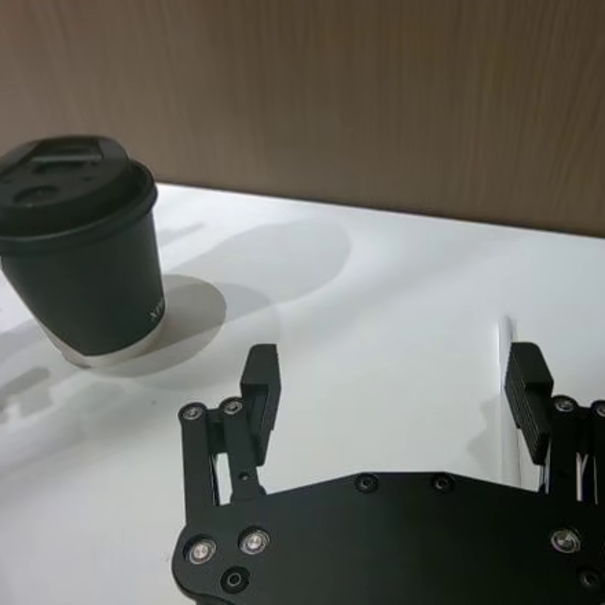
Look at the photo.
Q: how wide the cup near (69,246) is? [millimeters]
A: Around 118 millimeters
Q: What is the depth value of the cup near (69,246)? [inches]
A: Around 9.5 inches
